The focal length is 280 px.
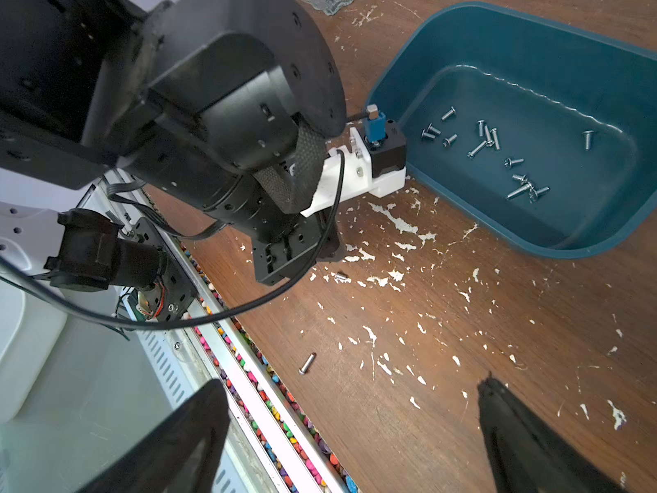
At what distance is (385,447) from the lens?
26.9 cm

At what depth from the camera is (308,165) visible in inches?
5.12

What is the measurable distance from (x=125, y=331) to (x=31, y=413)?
0.238 meters

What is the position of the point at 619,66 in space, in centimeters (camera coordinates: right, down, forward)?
(23.3, -13.4, 19.9)

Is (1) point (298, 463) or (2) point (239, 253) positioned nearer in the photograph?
(1) point (298, 463)

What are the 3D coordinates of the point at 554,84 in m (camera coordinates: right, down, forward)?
(0.222, -0.147, 0.250)

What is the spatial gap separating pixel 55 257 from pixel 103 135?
28.8 centimetres

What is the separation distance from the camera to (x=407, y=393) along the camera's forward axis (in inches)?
10.60

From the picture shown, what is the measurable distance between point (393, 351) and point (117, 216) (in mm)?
544

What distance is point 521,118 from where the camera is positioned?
10.62 inches

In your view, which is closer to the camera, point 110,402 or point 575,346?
point 575,346

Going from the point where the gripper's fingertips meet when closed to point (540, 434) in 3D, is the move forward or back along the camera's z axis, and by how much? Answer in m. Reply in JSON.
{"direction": "back", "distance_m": 0.033}

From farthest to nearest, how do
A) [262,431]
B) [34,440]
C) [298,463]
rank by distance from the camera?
[34,440]
[262,431]
[298,463]

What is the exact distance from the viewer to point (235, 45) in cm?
9.7

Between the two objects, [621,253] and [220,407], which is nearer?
[220,407]

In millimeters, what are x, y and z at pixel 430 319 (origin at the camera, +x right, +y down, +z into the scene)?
(104, 68, 273)

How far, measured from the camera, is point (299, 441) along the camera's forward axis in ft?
1.013

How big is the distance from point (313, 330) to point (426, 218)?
0.579 feet

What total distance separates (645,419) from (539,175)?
0.651 ft

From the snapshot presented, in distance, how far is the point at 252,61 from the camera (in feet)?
0.335

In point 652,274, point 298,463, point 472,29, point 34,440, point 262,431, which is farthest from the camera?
point 34,440

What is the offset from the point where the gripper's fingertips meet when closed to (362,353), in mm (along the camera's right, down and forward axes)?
(29, 58, 201)

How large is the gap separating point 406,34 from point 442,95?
112mm

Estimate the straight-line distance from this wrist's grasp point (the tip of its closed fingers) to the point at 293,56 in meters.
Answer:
0.122

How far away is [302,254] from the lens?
0.689 feet

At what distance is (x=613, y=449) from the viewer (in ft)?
0.645

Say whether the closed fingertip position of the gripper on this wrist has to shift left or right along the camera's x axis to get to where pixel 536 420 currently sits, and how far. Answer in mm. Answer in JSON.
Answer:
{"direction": "right", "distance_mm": 44}
